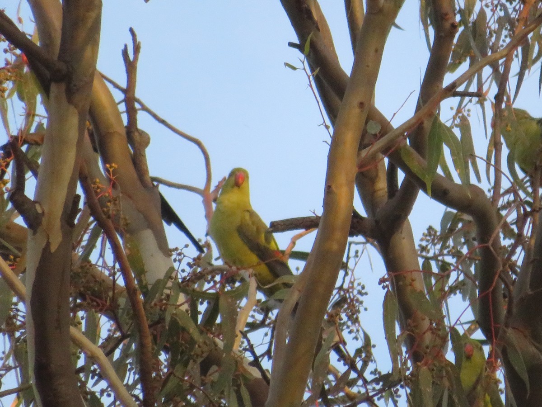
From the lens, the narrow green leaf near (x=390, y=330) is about 1.41 m away.
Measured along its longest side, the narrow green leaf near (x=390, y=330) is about 0.12 m.
